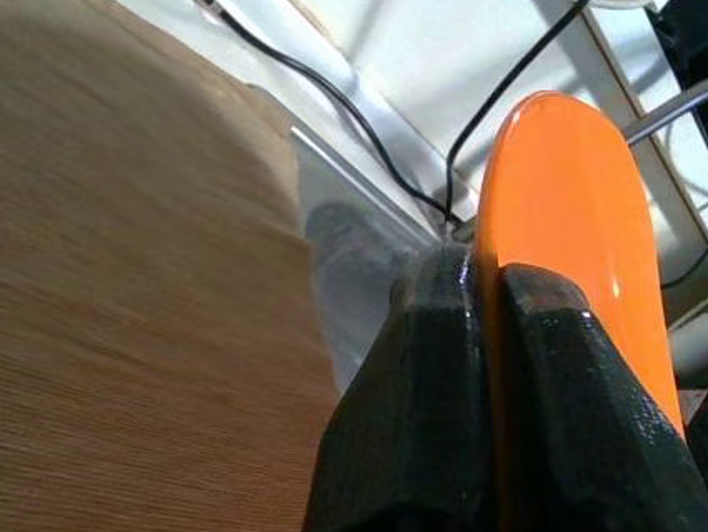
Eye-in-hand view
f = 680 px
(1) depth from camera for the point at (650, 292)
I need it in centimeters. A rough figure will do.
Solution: The point at (650, 292) sits about 20 centimeters away.
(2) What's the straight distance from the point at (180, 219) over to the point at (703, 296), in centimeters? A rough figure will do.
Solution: Close to 71 centimeters.
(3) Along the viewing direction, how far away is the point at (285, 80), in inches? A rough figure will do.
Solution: I'd estimate 18 inches.
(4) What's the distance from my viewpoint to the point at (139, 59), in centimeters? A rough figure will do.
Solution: Close to 31 centimeters.
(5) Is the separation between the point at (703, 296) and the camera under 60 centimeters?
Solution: No
